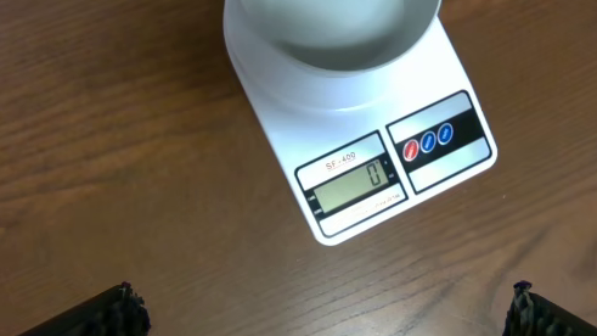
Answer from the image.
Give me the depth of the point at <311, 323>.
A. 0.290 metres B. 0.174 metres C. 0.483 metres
A
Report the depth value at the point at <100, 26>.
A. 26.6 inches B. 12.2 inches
B
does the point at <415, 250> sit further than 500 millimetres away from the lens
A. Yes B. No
B
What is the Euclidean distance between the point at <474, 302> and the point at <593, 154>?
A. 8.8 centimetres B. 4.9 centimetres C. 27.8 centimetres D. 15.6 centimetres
D
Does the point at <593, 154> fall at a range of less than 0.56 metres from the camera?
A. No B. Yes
B
